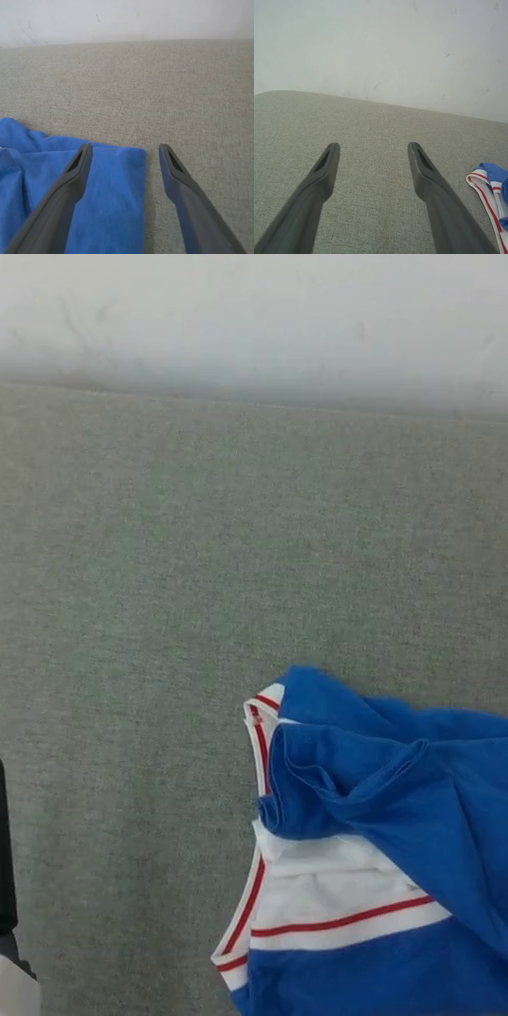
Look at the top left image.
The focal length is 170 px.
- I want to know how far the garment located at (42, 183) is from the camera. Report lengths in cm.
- 17.6cm
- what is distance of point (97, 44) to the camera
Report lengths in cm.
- 37.8cm
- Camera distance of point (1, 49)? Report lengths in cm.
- 46.3cm
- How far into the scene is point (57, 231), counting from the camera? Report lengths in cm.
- 6.2cm
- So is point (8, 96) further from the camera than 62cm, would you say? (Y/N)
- N
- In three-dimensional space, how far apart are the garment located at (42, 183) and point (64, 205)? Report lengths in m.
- 0.126m
